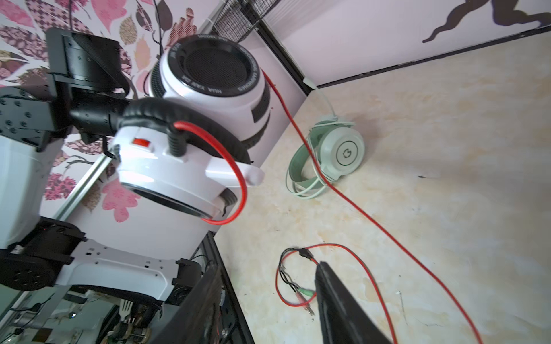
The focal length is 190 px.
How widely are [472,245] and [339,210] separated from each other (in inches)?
7.79

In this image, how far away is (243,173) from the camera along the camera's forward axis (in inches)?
4.82

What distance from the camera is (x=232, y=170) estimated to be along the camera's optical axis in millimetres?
120

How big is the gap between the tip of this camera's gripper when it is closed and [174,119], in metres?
0.092

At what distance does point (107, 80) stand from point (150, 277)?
35.7cm

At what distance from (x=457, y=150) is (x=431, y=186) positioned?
0.070 m

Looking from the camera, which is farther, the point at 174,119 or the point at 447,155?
the point at 447,155

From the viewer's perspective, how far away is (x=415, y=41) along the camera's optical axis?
492mm

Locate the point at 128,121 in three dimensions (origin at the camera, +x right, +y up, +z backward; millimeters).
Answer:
(-83, 23, -116)

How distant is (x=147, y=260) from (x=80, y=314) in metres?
0.982

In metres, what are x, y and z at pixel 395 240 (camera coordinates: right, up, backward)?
(0.203, -0.115, -0.308)

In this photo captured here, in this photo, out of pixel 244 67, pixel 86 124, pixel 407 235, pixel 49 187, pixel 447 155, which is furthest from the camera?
pixel 49 187

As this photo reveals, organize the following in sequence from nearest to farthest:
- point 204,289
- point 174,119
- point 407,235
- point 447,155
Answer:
1. point 204,289
2. point 174,119
3. point 407,235
4. point 447,155

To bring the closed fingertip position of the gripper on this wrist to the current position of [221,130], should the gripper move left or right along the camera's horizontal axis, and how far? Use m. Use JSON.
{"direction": "left", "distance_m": 0.029}

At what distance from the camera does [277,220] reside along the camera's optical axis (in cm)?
53.6

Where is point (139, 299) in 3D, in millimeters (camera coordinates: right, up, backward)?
(-459, -460, -696)

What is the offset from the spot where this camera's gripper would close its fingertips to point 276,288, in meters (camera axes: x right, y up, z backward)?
(0.020, -0.201, -0.320)

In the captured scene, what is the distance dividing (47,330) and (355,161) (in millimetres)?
1501

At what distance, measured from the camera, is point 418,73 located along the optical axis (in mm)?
462

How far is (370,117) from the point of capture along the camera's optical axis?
0.498 m

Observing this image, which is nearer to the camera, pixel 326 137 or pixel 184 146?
pixel 184 146

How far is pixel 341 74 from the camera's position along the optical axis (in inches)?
28.52

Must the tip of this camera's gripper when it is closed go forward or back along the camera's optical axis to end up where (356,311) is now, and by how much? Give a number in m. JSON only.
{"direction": "back", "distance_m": 0.031}

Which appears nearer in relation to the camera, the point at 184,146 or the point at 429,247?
the point at 184,146

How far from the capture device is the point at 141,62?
0.621 meters

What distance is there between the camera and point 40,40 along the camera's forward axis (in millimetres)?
507

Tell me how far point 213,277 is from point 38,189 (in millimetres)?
378
